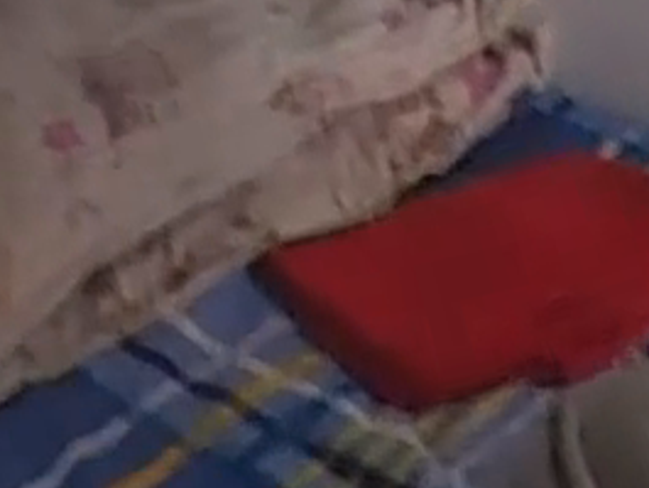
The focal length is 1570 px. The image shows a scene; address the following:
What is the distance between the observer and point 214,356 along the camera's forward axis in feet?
2.756

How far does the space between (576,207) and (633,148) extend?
0.319 ft

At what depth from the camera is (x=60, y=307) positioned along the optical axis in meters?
0.827

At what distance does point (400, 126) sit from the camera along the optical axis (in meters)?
1.004

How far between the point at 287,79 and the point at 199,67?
5.8 cm

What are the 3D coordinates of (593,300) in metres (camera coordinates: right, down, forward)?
(0.154, 0.032, 0.910)

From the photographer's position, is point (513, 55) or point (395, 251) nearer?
point (395, 251)

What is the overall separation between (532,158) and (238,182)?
0.193 meters

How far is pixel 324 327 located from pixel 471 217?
0.120 metres

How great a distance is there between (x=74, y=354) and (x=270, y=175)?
0.195 m

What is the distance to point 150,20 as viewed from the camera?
1055 mm

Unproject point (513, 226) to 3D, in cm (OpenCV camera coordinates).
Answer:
(11.0, -1.0, 92.7)

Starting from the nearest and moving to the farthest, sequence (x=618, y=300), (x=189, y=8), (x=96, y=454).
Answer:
(x=96, y=454) → (x=618, y=300) → (x=189, y=8)

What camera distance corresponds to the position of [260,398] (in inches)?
31.15

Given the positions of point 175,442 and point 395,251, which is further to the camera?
point 395,251

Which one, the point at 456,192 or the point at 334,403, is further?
the point at 456,192

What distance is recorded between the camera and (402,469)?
2.473 ft

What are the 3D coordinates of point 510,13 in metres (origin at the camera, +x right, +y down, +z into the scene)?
(0.130, -0.160, 1.100)

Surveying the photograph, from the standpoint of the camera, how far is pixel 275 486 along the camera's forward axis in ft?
2.435

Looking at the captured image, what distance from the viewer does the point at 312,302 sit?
0.891m

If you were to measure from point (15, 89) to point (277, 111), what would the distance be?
16.4cm

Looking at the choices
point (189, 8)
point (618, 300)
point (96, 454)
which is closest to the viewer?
point (96, 454)

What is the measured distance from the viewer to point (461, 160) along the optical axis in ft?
3.298
